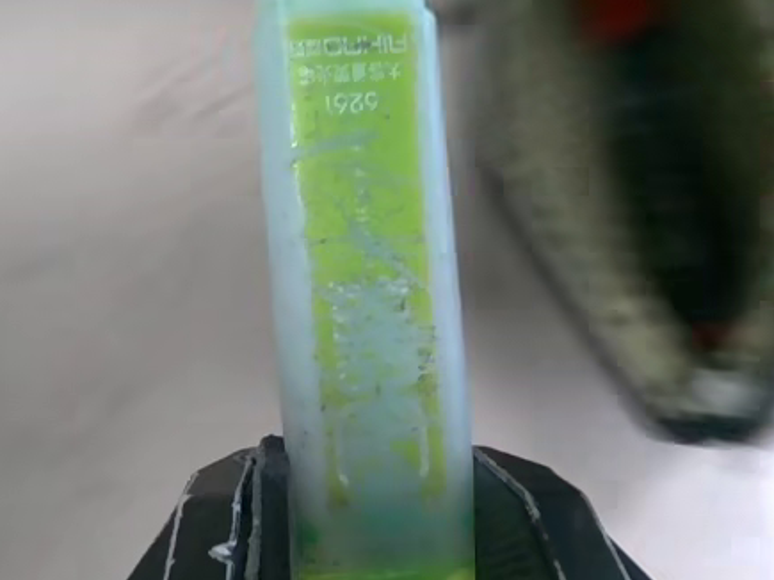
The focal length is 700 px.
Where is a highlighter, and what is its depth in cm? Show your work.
Position in the image: (363, 322)
Edge pixels: (281, 401), (466, 386)
Size in the image = sqrt((466 - 281)**2 + (401 - 386)**2) = 186 px
Physical size ~ 2.2 cm
Distance = focal length * physical size / size in the image = 700 * 2.2 / 186 = 8.3 cm
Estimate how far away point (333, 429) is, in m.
0.083
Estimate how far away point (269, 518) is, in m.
0.076
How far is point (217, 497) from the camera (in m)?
0.076
